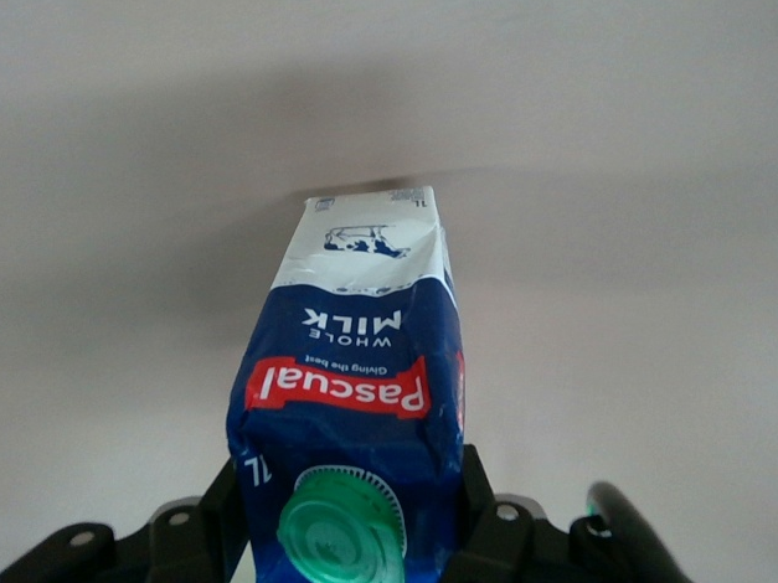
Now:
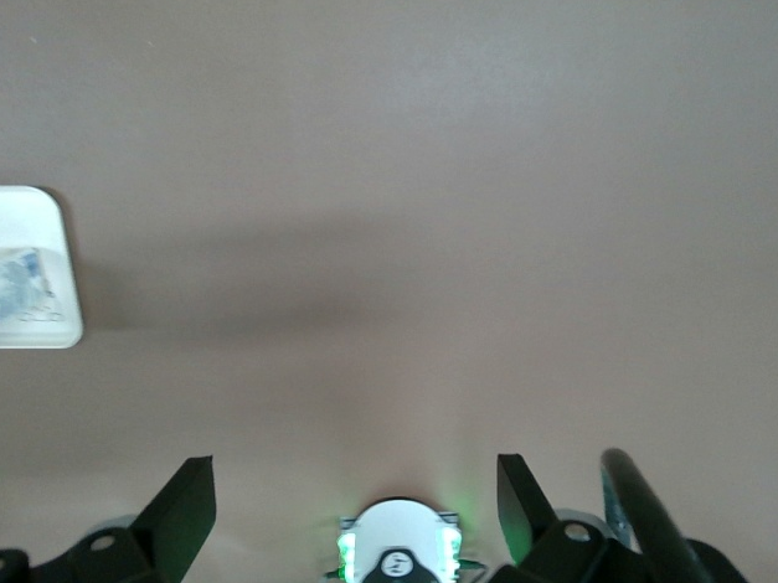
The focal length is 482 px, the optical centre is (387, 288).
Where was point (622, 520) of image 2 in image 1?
on the gripper
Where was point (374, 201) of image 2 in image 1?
[275, 102]
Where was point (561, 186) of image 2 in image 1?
[658, 54]
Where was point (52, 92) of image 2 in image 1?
out of view
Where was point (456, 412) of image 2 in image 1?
hidden
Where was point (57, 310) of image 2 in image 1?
out of view
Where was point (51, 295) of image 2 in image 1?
out of view
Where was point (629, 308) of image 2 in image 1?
[745, 277]
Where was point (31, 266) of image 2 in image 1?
out of view
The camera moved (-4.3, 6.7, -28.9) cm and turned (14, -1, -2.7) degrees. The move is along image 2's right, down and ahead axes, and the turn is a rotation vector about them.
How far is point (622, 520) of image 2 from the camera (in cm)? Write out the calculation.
Same point in image 1: it moves with the camera, so can't triangulate
Depth ≈ 13.7 cm
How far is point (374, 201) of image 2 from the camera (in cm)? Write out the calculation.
Same point in image 1: (275, 102)
Lens distortion: small
Without the rotation = (275, 102) rotated by (-14, 1, 2.7) degrees = (296, 224)
Shift in x = 296 - 374 = -78 px
Pixels from centre = 296 - 387 = -91 px
Depth = (focal length × move right - pixels from centre × move ahead) / shift = (482 × (-4.3) - (-91) × (-28.9)) / (-78) = (-2072.6 - 2629.9) / (-78) = -4702.5 / (-78) = 60.3 cm
